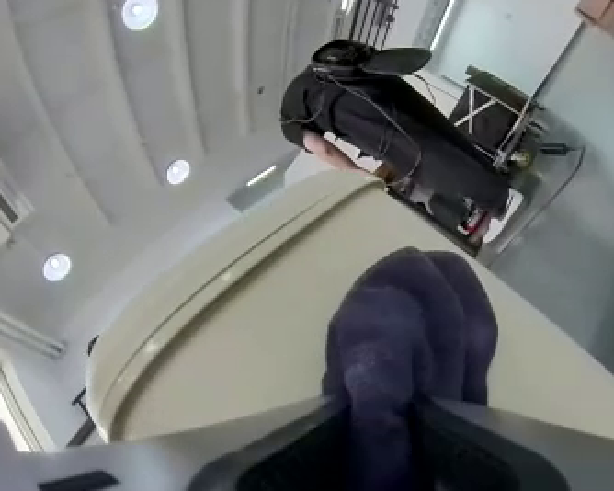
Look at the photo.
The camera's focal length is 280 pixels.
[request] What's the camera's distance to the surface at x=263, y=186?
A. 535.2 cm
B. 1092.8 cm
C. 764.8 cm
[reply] C.
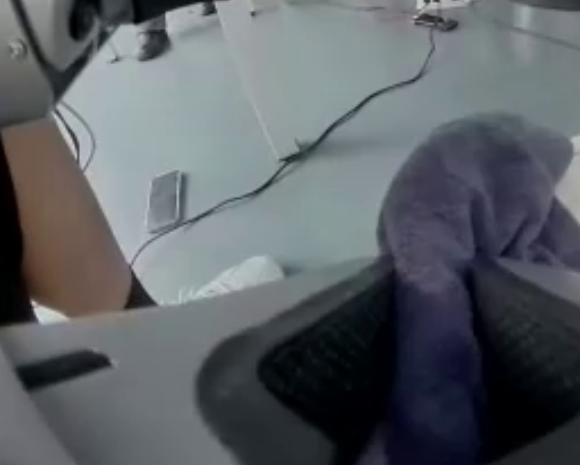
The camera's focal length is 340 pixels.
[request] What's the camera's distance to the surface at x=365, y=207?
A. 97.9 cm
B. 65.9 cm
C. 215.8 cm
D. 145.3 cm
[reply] B.
